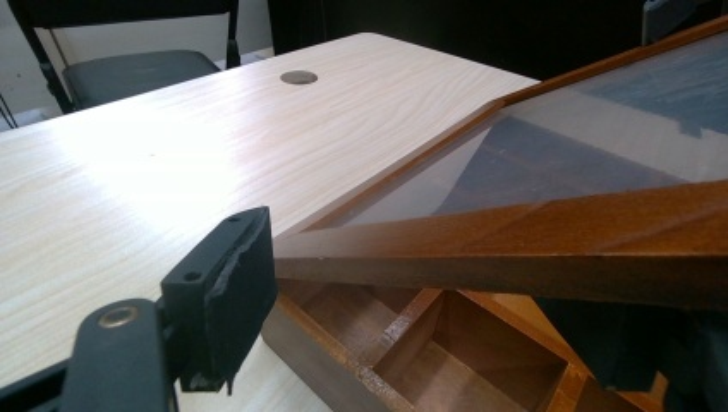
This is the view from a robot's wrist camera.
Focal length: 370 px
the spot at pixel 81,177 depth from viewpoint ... 30.4 cm
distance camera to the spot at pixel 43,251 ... 24.2 cm
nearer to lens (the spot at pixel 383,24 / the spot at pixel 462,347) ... the spot at pixel 462,347
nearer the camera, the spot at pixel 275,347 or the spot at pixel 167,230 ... the spot at pixel 275,347
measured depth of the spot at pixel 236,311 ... 7.5 cm
